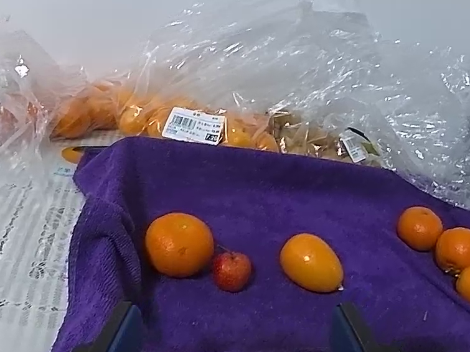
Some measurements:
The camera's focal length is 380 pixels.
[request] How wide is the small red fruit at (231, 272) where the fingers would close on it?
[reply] Best guess: 2.3 centimeters.
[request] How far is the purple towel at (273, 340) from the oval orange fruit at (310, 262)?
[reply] About 5.5 centimeters.
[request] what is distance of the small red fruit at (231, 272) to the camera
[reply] About 21.8 centimeters.
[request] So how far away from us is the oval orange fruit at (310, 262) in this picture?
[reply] I'd estimate 22.8 centimeters.
